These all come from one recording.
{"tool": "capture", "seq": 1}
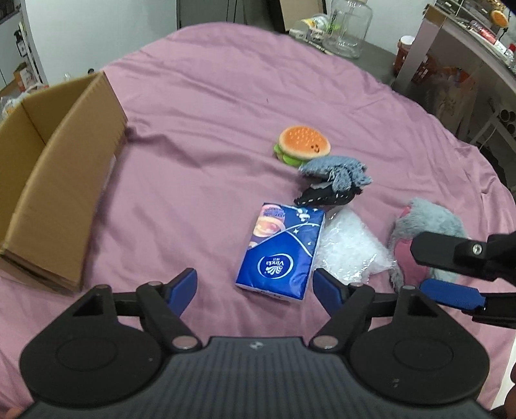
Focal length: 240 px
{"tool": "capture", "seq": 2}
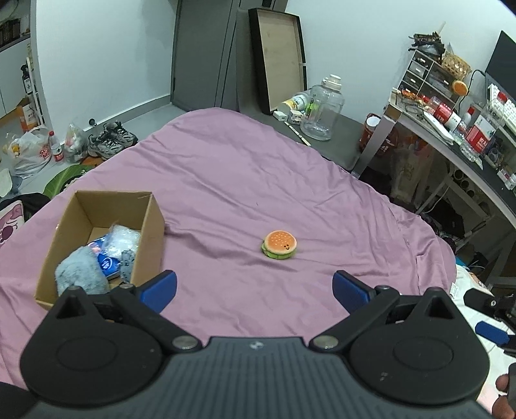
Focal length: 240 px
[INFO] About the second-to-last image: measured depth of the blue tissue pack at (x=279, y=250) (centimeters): 16.9
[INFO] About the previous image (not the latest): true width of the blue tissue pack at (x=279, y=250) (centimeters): 4.8
